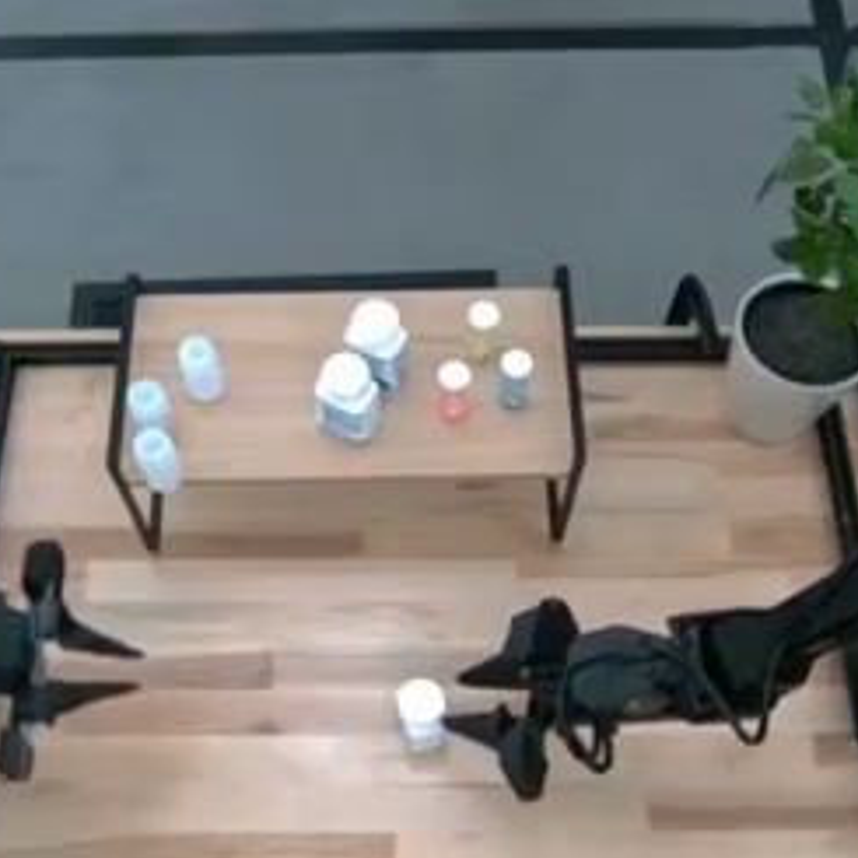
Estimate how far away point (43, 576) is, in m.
0.873
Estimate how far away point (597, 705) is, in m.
0.884
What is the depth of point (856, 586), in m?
0.742
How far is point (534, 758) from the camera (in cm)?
86.5
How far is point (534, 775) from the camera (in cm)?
86.3
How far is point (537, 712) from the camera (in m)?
0.912
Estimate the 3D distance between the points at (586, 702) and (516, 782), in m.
0.085
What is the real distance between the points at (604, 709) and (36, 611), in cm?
45.4
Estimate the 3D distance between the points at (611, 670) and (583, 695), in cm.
8.9
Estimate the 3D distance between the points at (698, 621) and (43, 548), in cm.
51.5
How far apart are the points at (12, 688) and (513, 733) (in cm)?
38.8
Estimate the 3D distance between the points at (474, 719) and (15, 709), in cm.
36.3
